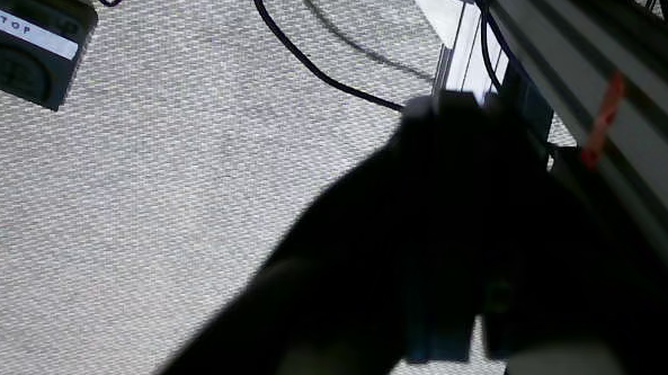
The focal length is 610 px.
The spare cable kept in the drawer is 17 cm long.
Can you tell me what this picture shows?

It shows a pale textured surface with dark cables, a dark box in one corner, and a large, dark, blurry shape in the foreground.

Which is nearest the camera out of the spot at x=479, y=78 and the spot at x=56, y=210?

spot at x=479, y=78

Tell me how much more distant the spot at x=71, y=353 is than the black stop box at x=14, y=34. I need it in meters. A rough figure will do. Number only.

0.23

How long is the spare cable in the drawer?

17 cm

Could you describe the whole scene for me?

A light grey woven surface fills much of the view, with a thin black cable running across it and a dark labelled box at the upper left. A dark, out-of-focus shape, probably part of the gripper, covers much of the lower right. Along the right side there are long grey strips with a reddish mark on them.

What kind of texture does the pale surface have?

A woven, fabric-like texture

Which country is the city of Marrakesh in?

Marrakesh is in Morocco.

